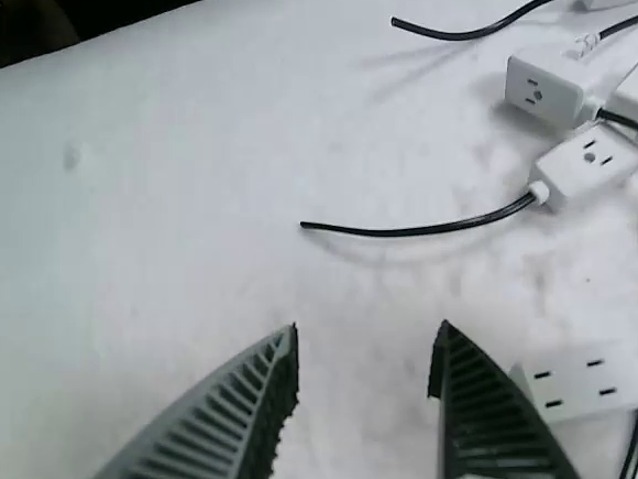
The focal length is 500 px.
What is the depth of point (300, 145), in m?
0.264
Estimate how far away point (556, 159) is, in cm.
23.0
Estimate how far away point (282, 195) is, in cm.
25.6
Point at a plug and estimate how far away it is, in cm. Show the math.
Pixel: (598, 156)
Opposite edges: (566, 141), (601, 190)
Size in the image = sqrt((601 - 566)^2 + (190 - 141)^2) = 60 px
Real size: about 2.7 cm
Depth = focal length * real size / size in the image = 500 * 2.7 / 60 = 22.5 cm
